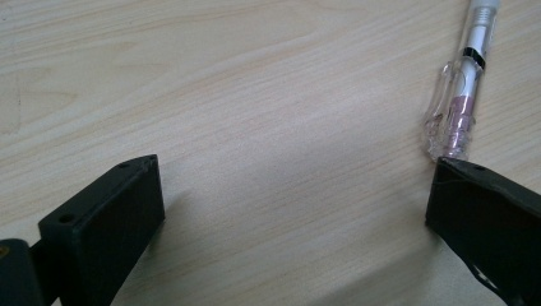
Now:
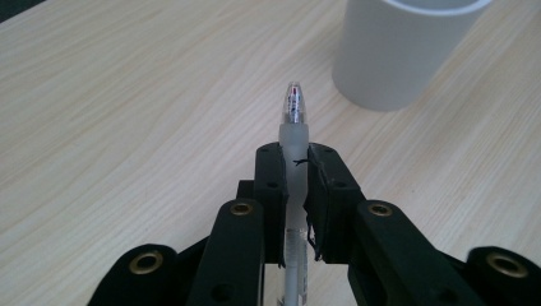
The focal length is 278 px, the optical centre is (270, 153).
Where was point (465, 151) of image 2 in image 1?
out of view
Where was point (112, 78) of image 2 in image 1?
out of view
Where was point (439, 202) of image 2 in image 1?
out of view
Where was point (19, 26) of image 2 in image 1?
out of view
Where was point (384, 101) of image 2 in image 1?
out of view
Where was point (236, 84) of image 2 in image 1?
out of view
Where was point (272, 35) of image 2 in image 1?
out of view
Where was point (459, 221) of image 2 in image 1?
out of view
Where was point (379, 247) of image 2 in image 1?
on the gripper
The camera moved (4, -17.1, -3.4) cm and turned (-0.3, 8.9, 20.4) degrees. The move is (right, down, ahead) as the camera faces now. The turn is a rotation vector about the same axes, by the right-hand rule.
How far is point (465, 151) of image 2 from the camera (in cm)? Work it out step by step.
In image 1: out of view, so can't triangulate
Estimated depth ≈ 22.0 cm
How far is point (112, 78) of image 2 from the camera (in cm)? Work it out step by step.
In image 1: out of view, so can't triangulate
Estimated depth ≈ 26.6 cm
